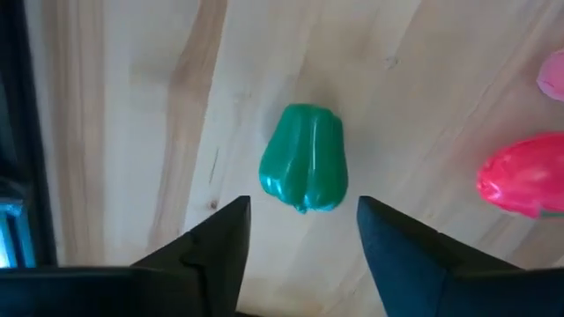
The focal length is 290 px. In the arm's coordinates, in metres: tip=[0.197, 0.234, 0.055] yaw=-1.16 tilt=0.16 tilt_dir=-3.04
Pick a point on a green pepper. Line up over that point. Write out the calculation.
Green pepper: pixel (303, 158)
Where the gripper would land: (308, 169)
Error right in the image ~ -0.003 m
Error up in the image ~ 0.003 m
Image right, in the arm's axes = (cos(yaw), sin(yaw)) = (cos(-1.16), sin(-1.16)) = (0.399, -0.917)
Image up, in the arm's axes = (-sin(yaw), cos(yaw)) = (0.917, 0.399)
Move = error right * image right + error up * image up = -0.003 * (0.399, -0.917) + 0.003 * (0.917, 0.399) = (0.002, 0.004) m
Target = tip + move = (0.197, 0.234) + (0.002, 0.004) = (0.199, 0.238) m
Length of the move = sqrt(0.002**2 + 0.004**2) = 0.004 m
Already lined up (within 0.02 m)? 0.004 < 0.02, so yes
